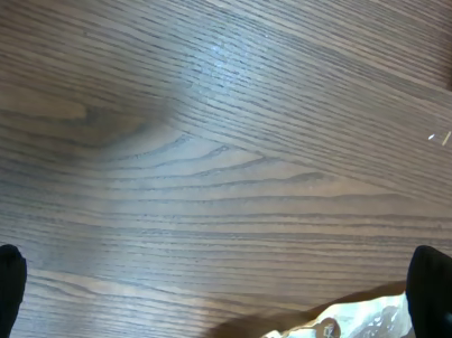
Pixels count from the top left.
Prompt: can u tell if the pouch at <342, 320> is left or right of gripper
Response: Right.

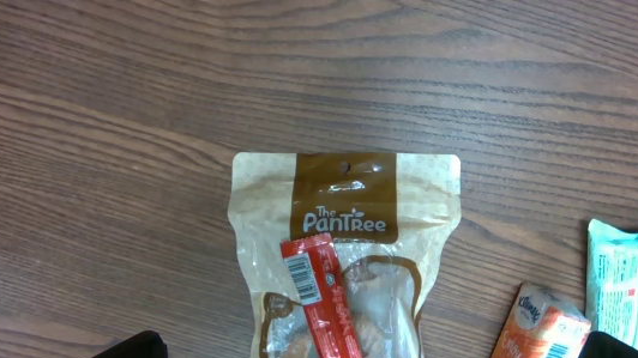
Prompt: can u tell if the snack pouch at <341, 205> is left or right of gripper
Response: Left.

